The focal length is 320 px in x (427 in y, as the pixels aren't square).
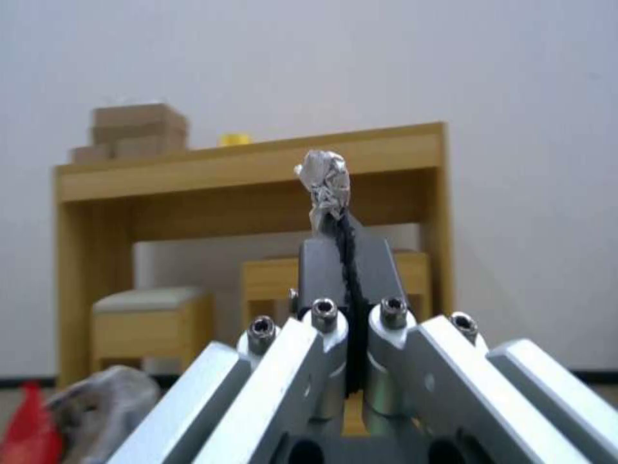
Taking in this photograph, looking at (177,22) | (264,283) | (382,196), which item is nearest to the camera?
(264,283)

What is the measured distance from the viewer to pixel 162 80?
1.58 meters

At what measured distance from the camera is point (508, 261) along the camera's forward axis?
136.1 centimetres

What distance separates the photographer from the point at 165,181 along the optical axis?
3.521 ft

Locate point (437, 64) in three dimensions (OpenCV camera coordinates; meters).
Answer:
(0.569, -0.564, 1.388)

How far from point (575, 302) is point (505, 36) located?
90.3 cm

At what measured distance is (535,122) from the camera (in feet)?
4.39

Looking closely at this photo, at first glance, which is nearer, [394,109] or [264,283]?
[264,283]

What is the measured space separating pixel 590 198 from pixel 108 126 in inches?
77.09

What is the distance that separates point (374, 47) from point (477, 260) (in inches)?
33.41

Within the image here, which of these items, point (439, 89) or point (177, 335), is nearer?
point (177, 335)

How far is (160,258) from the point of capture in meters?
1.61

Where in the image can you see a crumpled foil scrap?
(327, 183)

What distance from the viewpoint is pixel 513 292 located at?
1.36 metres

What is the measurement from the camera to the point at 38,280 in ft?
5.21

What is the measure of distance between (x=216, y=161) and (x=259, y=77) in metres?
0.61

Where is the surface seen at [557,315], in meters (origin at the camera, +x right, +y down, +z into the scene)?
(1.060, 0.262, 1.333)

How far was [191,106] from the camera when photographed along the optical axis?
1.57 metres
